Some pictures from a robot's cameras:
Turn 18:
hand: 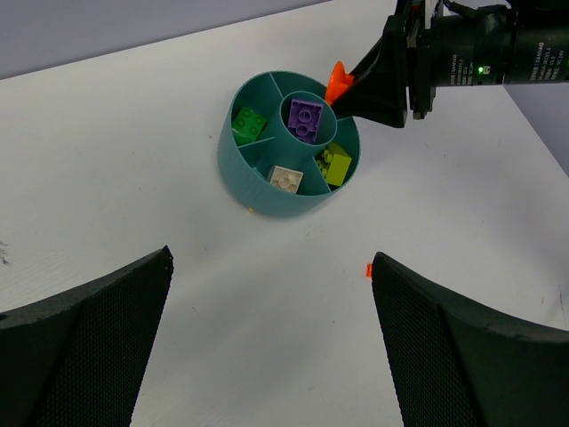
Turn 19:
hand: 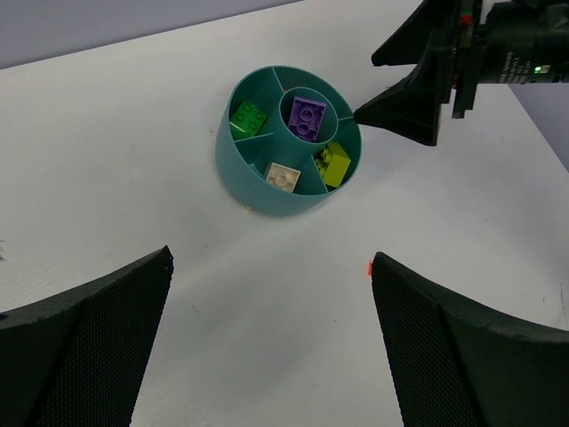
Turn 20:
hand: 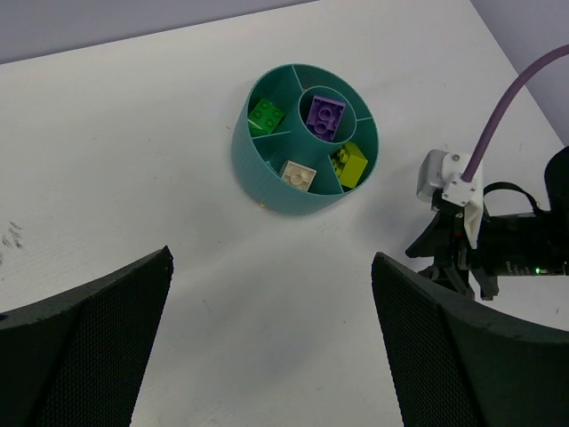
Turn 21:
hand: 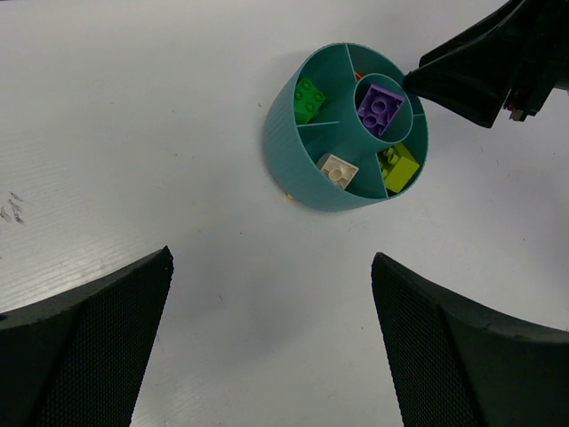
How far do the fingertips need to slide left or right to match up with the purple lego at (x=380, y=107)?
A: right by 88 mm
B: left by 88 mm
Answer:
A
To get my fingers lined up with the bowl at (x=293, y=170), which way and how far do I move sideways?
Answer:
right by 13 mm
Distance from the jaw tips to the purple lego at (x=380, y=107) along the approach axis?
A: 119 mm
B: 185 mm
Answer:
B
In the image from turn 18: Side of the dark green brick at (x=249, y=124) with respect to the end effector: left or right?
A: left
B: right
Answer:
A
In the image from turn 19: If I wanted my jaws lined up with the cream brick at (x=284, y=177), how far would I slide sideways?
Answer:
right by 4 mm
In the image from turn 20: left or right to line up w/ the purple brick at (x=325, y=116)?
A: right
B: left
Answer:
A
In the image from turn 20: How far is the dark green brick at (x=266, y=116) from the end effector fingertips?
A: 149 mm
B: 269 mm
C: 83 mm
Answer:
B
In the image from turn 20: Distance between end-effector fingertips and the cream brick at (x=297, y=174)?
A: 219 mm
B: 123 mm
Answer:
A
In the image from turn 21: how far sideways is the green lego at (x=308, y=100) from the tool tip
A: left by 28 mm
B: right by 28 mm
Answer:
B
